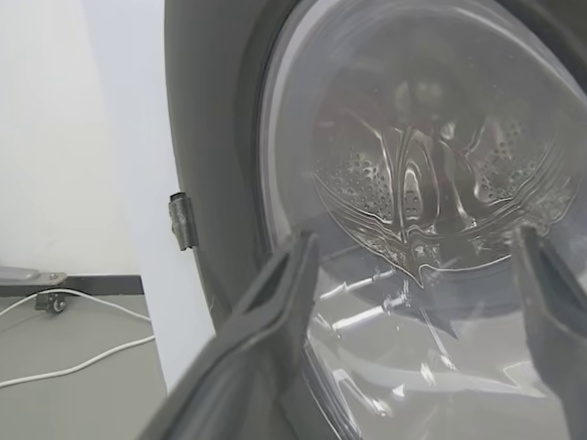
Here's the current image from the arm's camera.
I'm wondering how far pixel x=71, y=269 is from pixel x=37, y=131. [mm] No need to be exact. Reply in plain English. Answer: approx 323 millimetres
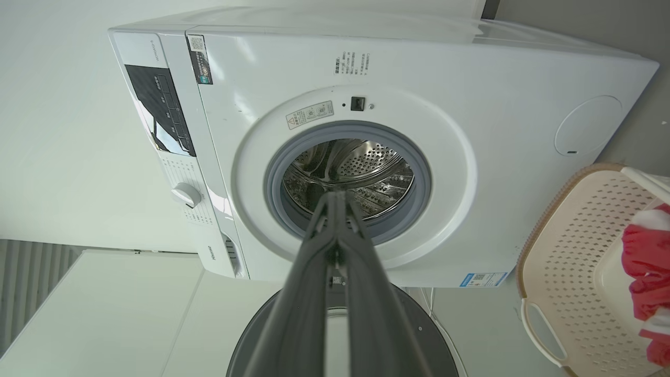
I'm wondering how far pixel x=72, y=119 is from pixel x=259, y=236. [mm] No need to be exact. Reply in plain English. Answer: approx 1223 millimetres
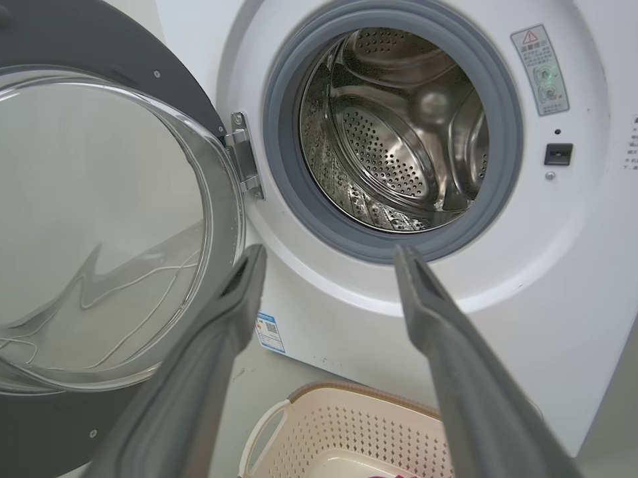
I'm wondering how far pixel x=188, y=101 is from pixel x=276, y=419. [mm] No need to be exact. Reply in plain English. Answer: approx 479 millimetres
